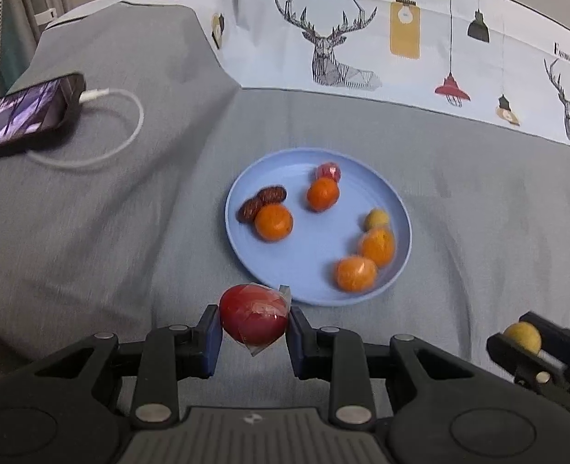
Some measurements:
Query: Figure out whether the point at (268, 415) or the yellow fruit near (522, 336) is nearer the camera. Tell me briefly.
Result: Looks like the point at (268, 415).
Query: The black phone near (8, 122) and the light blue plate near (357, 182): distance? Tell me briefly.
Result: ~365 mm
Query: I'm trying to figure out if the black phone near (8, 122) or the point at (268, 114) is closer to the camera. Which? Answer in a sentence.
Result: The black phone near (8, 122) is nearer the lens.
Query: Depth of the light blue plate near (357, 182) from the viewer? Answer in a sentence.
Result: I'd estimate 402 mm.
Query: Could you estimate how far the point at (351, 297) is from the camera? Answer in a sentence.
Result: I'd estimate 320 mm.
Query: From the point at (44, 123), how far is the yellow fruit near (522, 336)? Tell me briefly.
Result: Roughly 326 mm.
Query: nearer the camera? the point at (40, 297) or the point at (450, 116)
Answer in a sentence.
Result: I'd say the point at (40, 297).
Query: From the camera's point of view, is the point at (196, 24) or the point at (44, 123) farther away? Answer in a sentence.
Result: The point at (196, 24) is more distant.
